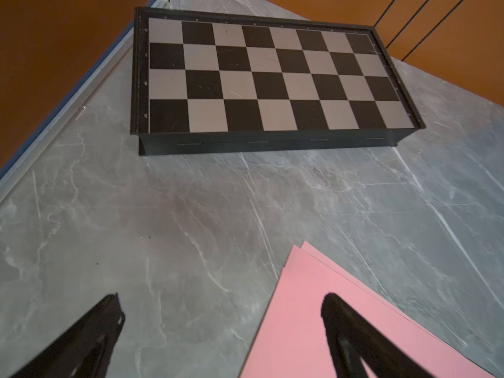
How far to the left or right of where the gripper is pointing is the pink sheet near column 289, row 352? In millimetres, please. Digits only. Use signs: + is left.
-55

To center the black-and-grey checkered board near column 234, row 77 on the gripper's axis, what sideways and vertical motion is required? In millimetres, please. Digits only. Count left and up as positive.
(-12, 82)

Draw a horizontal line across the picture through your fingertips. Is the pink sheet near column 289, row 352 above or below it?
below

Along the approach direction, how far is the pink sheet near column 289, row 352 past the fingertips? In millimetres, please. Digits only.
35

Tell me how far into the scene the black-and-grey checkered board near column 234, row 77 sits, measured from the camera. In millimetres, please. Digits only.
222

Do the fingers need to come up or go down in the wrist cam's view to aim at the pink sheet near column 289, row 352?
down

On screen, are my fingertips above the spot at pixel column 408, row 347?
yes

